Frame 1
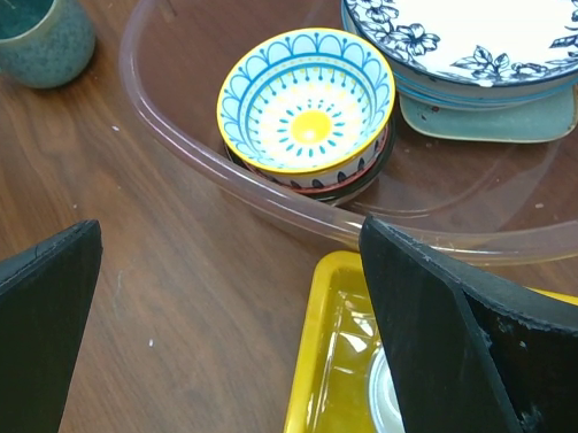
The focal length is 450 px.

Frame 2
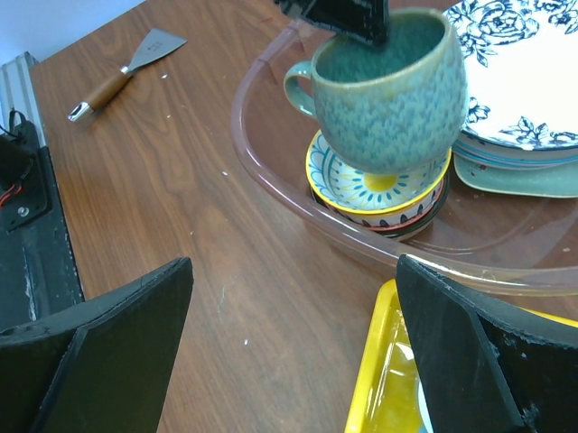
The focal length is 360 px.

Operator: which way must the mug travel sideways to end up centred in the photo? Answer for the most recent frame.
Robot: Left
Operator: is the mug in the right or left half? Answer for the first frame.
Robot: Left
